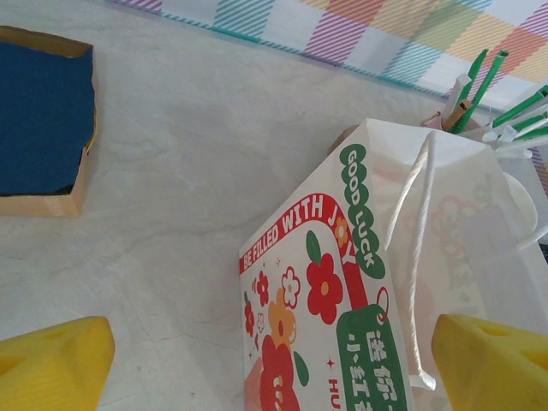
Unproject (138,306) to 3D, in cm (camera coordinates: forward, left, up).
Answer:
(36.1, 14.1, -10.7)

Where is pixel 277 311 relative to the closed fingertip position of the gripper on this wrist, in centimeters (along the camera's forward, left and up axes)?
(20.3, -0.7, -5.7)

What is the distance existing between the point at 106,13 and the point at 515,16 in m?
0.690

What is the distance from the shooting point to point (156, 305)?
36.8 cm

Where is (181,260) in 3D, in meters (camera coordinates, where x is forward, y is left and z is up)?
(0.397, 0.103, -0.064)

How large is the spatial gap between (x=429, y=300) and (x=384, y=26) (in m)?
0.513

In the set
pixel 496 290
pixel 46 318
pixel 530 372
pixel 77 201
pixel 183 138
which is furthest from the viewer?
pixel 183 138

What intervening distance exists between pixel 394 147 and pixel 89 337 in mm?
207

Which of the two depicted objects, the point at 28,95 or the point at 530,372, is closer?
the point at 530,372

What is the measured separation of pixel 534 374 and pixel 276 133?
0.489 metres

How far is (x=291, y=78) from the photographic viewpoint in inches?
23.20

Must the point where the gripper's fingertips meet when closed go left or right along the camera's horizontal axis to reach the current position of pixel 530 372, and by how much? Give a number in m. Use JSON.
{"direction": "right", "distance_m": 0.048}

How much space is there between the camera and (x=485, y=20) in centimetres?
59.4

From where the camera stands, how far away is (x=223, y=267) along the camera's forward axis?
0.411m

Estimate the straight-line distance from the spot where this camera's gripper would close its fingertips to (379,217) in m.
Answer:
0.111

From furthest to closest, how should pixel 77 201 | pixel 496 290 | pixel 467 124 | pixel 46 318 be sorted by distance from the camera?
1. pixel 467 124
2. pixel 77 201
3. pixel 46 318
4. pixel 496 290

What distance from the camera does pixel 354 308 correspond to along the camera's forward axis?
0.645 feet

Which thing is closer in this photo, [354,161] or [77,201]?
[354,161]

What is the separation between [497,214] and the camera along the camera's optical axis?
0.240 metres

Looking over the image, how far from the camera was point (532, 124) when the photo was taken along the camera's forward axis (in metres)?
0.461

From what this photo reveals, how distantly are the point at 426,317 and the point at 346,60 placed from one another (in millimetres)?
537

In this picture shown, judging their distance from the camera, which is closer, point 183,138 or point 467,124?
point 183,138

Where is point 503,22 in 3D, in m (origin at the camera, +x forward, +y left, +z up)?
(0.600, -0.421, 0.331)

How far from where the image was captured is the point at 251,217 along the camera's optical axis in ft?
1.478

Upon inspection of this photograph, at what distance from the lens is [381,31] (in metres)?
0.608

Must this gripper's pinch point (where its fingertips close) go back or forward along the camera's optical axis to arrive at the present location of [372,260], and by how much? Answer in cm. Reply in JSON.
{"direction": "forward", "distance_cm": 9.0}
